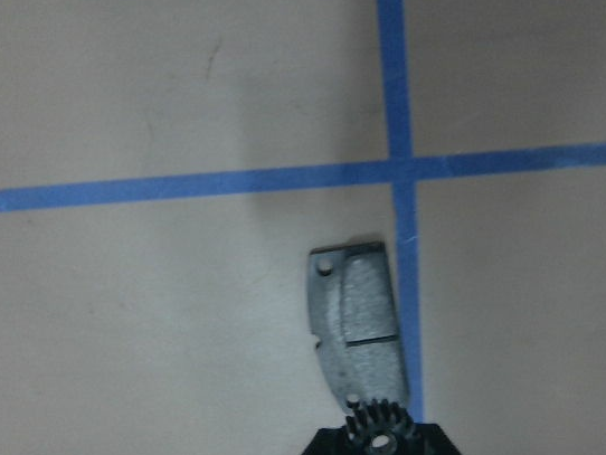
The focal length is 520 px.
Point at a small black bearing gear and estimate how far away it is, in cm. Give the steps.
Position in the image: (381, 435)
Endpoints: (346, 442), (419, 442)
Apparent size = 419 - 346 = 73 px
True size: about 2.0 cm
Depth = focal length * true size / apparent size = 520 * 2.0 / 73 = 14.2 cm
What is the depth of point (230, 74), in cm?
20.4
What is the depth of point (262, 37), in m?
0.20
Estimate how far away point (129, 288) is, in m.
0.24
